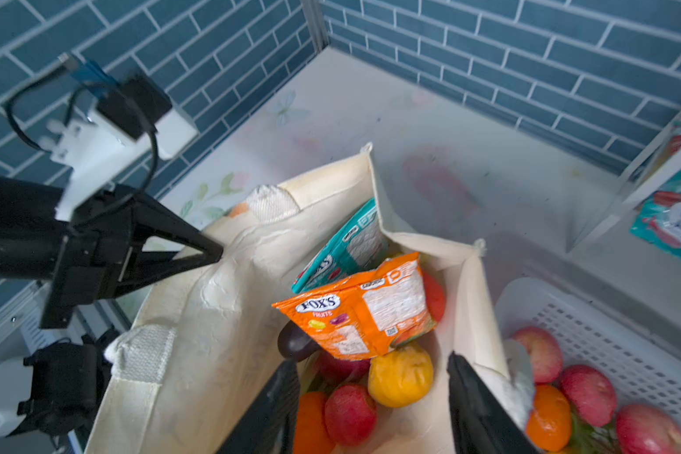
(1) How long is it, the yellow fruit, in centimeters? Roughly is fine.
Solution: 8
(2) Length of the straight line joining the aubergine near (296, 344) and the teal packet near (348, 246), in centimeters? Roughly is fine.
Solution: 12
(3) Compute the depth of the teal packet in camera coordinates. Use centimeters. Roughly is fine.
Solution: 34
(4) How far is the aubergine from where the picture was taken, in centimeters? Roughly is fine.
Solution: 33
